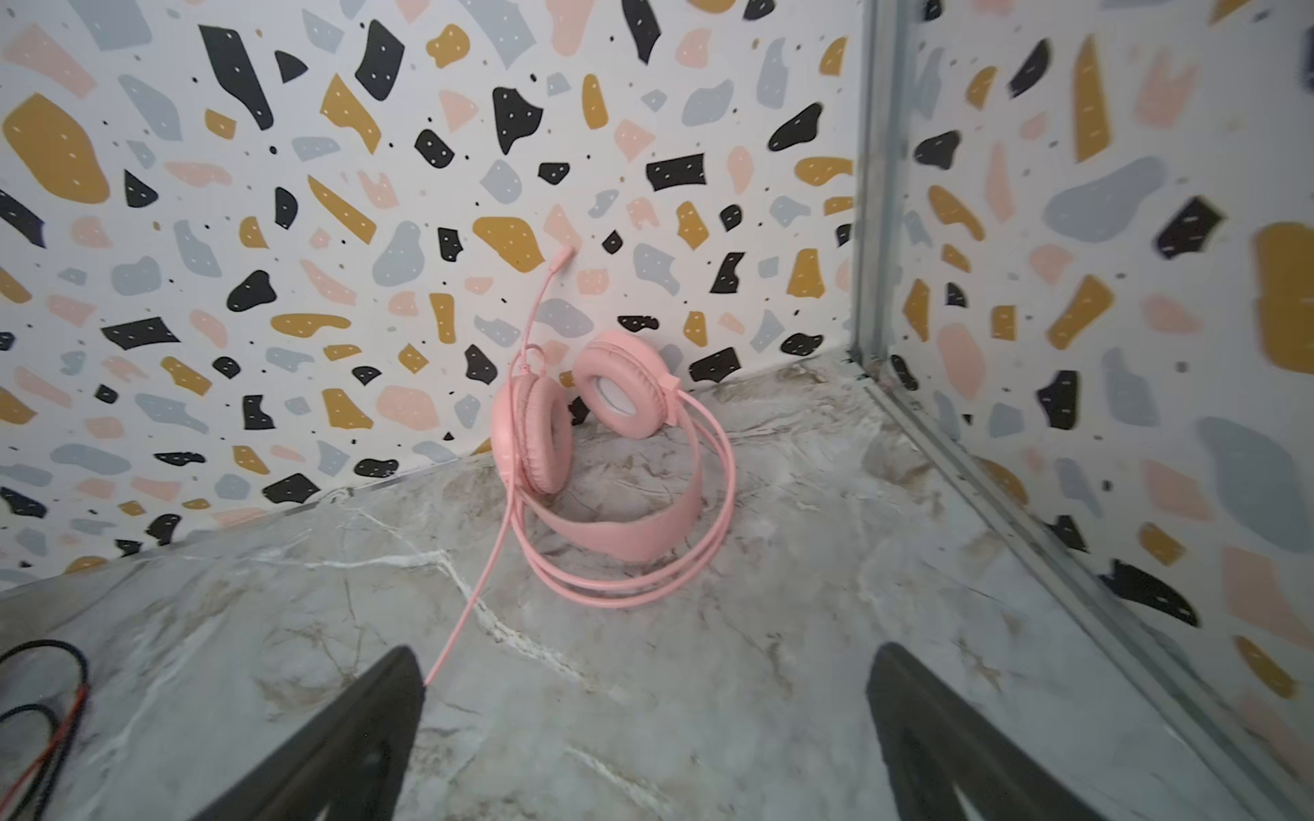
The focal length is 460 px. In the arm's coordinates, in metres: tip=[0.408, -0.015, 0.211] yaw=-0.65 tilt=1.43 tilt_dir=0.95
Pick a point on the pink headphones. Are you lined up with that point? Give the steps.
Pink headphones: at (618, 366)
Where the gripper would land if lowered straight down: below the image
Gap right in the image ≈ -0.044 m
Gap up in the image ≈ 0.303 m
Image right, in the arm's axes = (cos(yaw), sin(yaw)) = (cos(-0.65), sin(-0.65)) = (0.796, -0.605)
Image up, in the arm's axes = (-sin(yaw), cos(yaw)) = (0.605, 0.796)
Move = gap right × image right + gap up × image up = -0.044 × (0.796, -0.605) + 0.303 × (0.605, 0.796) = (0.148, 0.268) m
Goal = tip + move = (0.408, -0.015) + (0.148, 0.268) = (0.556, 0.253) m
Distance to move = √(0.148² + 0.268²) = 0.306 m
Lined up (within 0.02 m)? 0.306 ≥ 0.02, so no
